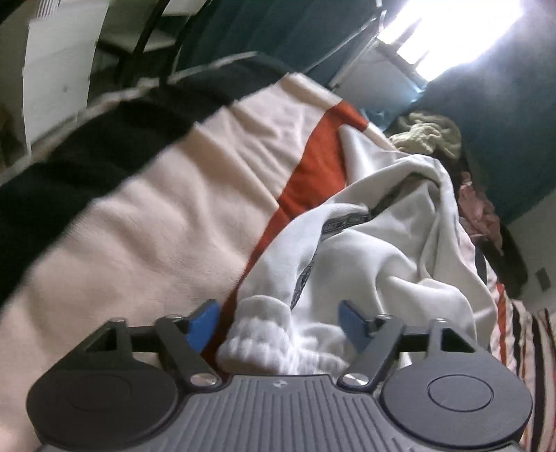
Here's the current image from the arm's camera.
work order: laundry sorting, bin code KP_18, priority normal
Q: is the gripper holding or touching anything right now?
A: it looks like its fingers are right at the bunched pale cloth, but i can't tell if they're gripping it.
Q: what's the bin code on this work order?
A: KP_18
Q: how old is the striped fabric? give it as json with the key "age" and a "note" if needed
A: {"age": null, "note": "can't tell from a photo"}
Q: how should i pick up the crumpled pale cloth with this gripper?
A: pinch a raised fold and lift slowly
Q: how far away is the spot at pixel (x=485, y=174) from the camera in this shot
A: about 129.3 centimeters
Q: How far is the spot at pixel (x=250, y=70) from me, looking through this camera?
A: about 41.5 centimeters
Q: Give the 3D distance separating the spot at pixel (x=313, y=34) and the striped blanket near (x=166, y=208).
A: about 159.7 centimeters
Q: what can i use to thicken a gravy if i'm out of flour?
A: cornstarch mixed with cold water
